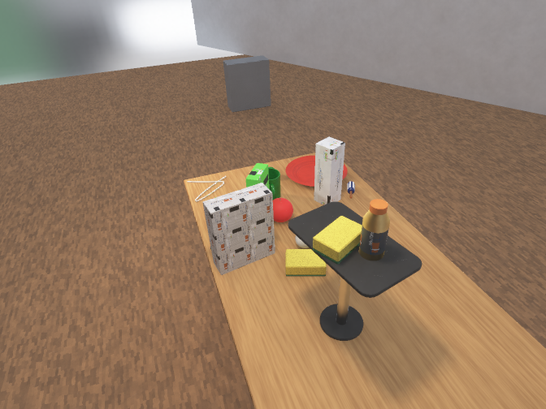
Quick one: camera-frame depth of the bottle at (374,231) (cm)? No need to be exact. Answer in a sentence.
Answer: The camera's distance to the bottle at (374,231) comes out to 64 cm.
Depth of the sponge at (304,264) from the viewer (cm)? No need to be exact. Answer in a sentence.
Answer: The distance between the lens and the sponge at (304,264) is 99 cm.
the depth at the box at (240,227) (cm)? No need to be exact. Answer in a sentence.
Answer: Measured from the camera, the box at (240,227) is 97 cm away.
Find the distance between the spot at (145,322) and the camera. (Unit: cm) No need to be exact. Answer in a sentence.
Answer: In camera coordinates, the spot at (145,322) has a depth of 165 cm.
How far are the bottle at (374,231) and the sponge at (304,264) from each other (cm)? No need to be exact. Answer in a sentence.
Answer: A string stretched from the bottle at (374,231) to the sponge at (304,264) would measure 38 cm.
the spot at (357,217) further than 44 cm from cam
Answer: yep
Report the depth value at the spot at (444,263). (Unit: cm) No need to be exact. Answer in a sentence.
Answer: The z-distance from the camera to the spot at (444,263) is 102 cm.
